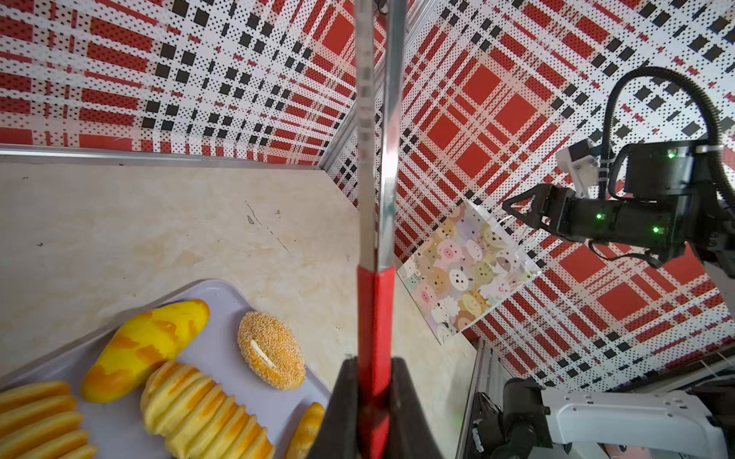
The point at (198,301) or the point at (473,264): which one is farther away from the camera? the point at (473,264)
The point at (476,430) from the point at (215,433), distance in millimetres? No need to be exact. 451 mm
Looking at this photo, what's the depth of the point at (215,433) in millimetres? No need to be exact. 240 mm
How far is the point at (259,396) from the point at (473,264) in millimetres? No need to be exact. 474 mm
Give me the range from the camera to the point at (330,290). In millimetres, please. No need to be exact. 530 mm
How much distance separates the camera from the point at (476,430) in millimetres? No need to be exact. 480 mm
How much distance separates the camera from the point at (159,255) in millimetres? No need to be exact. 367 mm
